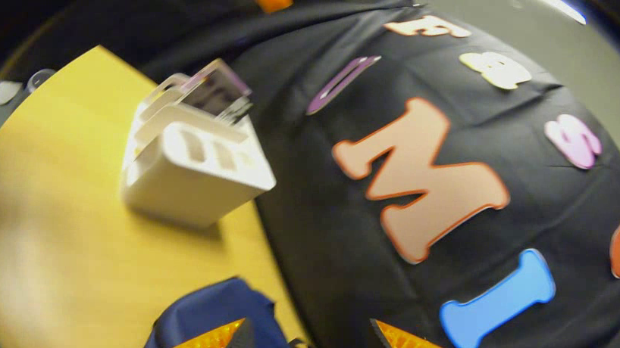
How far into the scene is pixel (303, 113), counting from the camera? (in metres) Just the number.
0.752
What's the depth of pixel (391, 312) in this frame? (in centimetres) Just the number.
41.7
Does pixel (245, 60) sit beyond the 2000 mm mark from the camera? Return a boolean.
false
